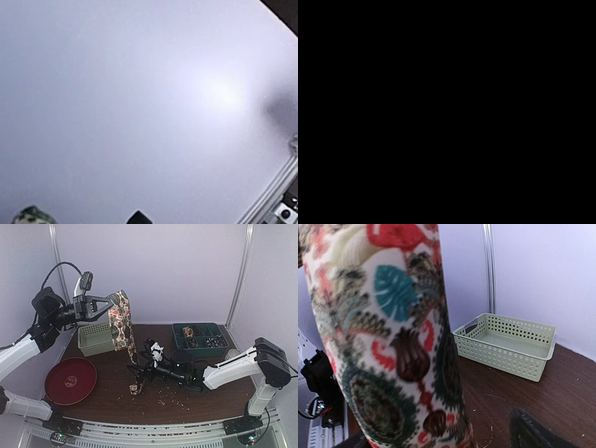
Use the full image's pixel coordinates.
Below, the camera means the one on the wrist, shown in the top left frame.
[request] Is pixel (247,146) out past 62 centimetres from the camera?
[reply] yes
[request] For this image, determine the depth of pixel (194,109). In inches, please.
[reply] The camera is 32.8 inches from pixel (194,109).
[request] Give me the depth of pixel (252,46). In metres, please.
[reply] It's about 0.849 metres away.
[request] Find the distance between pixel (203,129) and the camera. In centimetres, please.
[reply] 83.9 centimetres from the camera.
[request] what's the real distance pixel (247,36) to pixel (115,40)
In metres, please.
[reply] They're about 0.311 metres apart.
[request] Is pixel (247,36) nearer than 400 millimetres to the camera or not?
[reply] no
